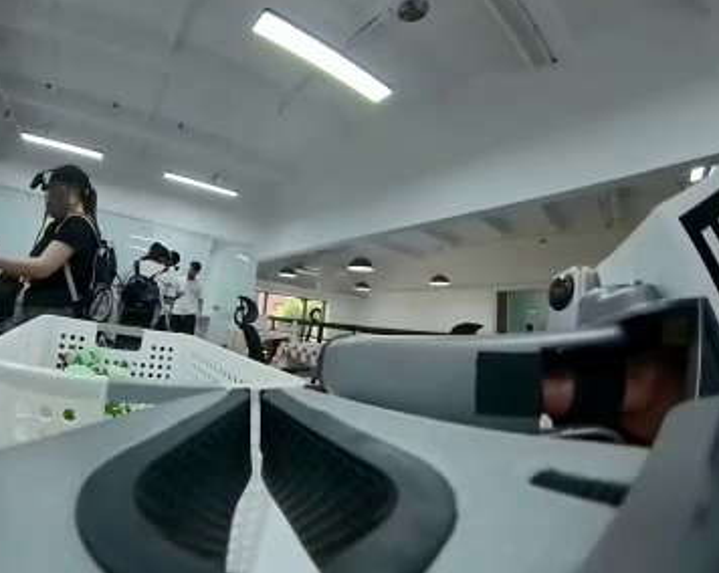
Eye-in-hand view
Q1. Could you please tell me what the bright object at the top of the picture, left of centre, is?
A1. A ceiling light

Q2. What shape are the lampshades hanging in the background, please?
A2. Dome-shaped

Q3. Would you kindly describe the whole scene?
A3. This is an indoor room with pale walls and a white ceiling, seen past large grey and black equipment in the foreground. A white perforated plastic container holding some green items is on the left, with several people standing behind it, some wearing backpacks. Further back there are hanging lamps and a window.

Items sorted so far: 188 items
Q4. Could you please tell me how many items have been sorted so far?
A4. 188 items

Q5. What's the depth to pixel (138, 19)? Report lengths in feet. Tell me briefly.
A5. Around 5.7 feet.

